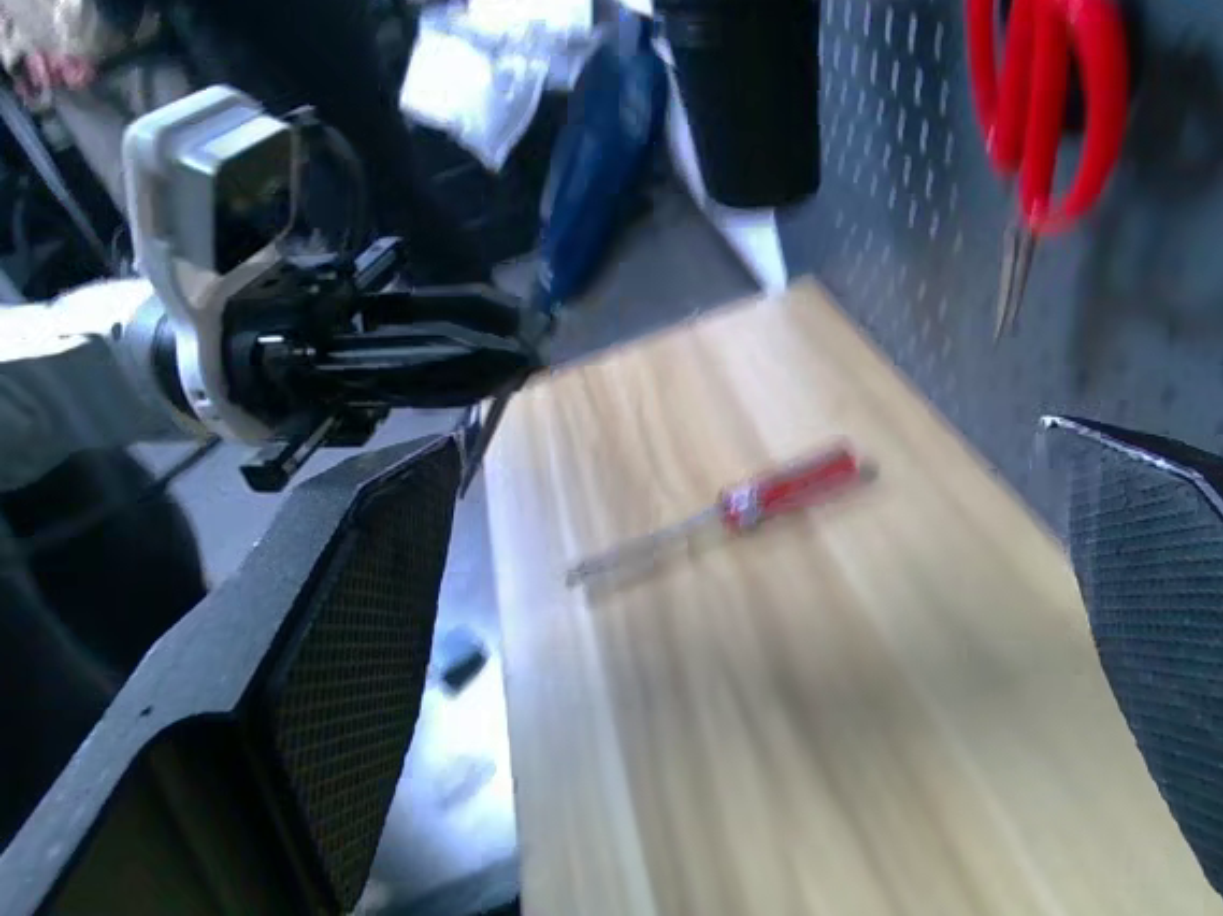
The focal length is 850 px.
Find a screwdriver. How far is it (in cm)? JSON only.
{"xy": [789, 487], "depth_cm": 49.3}
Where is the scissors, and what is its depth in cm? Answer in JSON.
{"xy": [1062, 13], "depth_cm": 22.7}
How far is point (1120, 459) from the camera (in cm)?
8.7
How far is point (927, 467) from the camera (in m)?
0.48
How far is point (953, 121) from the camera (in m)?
0.36
